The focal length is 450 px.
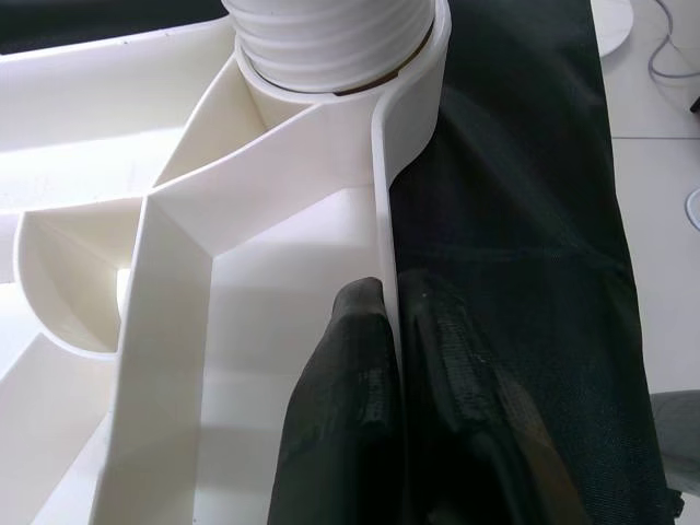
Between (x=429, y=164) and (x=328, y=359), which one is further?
(x=429, y=164)

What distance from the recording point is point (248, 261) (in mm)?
149

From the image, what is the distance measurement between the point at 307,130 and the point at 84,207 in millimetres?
73

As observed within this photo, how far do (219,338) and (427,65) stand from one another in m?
0.099

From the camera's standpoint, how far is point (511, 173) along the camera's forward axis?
141mm

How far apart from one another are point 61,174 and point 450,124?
163 millimetres

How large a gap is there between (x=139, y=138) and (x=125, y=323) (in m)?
0.113

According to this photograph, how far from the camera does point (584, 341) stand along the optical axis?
0.367ft

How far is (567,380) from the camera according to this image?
0.108m

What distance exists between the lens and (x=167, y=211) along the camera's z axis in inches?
5.22

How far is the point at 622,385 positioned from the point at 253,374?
9.8cm

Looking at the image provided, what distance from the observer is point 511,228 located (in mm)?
132

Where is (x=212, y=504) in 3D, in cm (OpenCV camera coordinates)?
(-3.8, 6.4, 11.8)

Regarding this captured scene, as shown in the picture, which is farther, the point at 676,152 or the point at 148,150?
the point at 676,152

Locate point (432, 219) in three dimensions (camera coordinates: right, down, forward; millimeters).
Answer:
(24, -13, 138)

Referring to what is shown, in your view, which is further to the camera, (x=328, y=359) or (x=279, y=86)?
(x=279, y=86)

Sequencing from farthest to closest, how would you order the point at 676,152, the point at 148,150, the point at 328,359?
the point at 676,152
the point at 148,150
the point at 328,359

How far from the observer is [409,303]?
0.078 m

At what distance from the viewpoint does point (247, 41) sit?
0.369 feet

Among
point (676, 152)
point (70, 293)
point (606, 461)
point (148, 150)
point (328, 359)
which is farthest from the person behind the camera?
point (676, 152)

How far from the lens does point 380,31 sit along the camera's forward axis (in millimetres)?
101

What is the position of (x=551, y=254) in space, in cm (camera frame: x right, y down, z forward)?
(5.5, -0.2, 12.5)

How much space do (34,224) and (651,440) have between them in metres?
0.178
